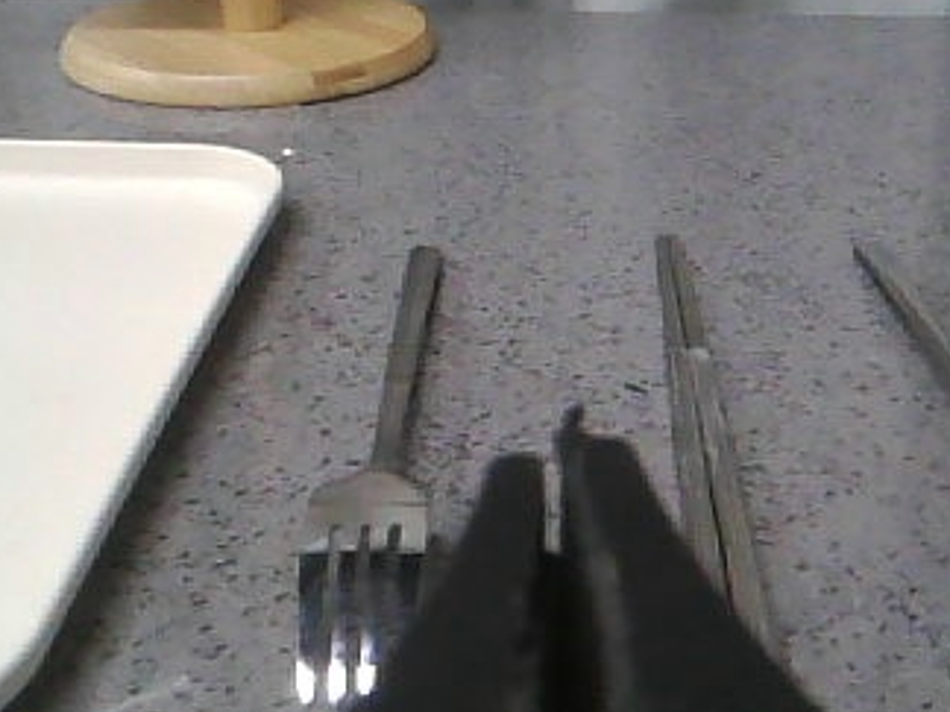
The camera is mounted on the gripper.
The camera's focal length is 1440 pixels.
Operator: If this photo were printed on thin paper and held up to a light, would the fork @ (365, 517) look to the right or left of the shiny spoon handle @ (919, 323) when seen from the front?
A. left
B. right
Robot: A. left
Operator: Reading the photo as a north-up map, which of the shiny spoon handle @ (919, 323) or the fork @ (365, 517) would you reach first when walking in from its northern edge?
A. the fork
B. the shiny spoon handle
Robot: B. the shiny spoon handle
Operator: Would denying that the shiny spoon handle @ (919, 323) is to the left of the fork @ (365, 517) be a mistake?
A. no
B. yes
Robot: A. no
